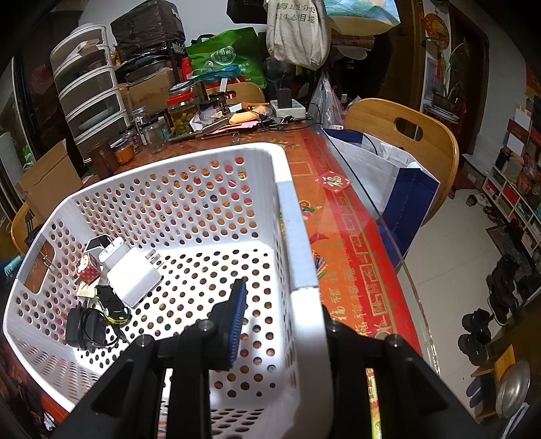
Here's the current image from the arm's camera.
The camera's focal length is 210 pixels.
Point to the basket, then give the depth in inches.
(112,189), 7.5 inches
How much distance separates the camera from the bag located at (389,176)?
Estimated at 15.8 inches.
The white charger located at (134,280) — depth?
7.5 inches.
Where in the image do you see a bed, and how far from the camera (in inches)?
I don't see any bed in this image.
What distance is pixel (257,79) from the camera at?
34.6 inches, roughly.
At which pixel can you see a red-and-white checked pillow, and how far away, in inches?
I don't see any red-and-white checked pillow in this image.
